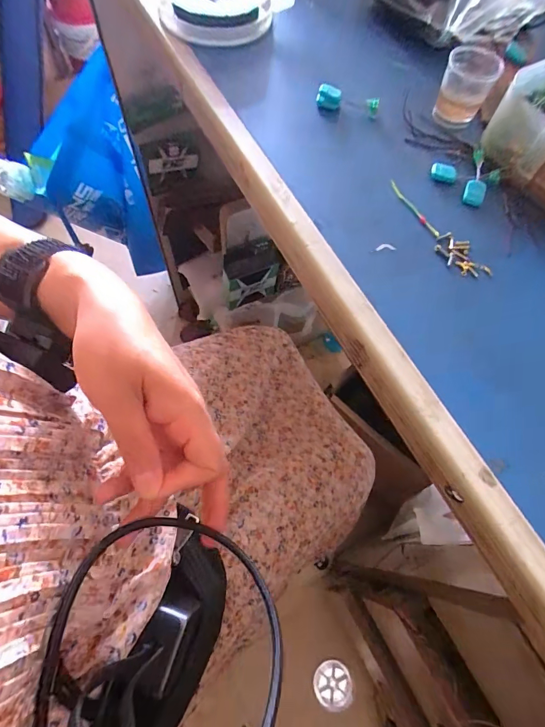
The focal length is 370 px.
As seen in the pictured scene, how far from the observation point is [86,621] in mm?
194

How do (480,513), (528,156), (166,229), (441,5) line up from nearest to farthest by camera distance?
1. (480,513)
2. (528,156)
3. (441,5)
4. (166,229)

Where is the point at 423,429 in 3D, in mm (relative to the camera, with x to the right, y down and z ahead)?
(86, 39, 210)

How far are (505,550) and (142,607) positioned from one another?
0.228m

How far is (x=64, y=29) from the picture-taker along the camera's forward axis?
5.486ft

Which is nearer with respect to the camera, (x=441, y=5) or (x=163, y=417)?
(x=163, y=417)

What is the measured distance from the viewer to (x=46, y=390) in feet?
0.747

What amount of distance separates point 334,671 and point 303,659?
2.78 inches

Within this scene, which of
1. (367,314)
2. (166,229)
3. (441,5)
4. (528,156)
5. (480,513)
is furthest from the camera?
(166,229)

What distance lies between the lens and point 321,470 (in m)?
0.454

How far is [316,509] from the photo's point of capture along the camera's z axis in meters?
0.428

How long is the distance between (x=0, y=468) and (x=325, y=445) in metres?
0.374

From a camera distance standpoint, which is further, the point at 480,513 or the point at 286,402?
the point at 286,402

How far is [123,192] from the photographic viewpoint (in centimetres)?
91.7

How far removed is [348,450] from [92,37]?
79.22 inches

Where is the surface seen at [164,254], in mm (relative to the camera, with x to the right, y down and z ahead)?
(-262, -258, 934)

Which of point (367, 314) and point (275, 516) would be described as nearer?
point (367, 314)

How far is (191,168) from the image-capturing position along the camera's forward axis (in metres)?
0.743

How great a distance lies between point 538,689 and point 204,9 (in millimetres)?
679

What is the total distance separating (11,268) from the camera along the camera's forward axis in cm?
23.1

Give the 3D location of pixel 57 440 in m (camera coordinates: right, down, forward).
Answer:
(-0.122, 0.045, 0.208)

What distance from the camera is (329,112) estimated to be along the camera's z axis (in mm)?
331

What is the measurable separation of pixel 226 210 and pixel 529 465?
0.513m
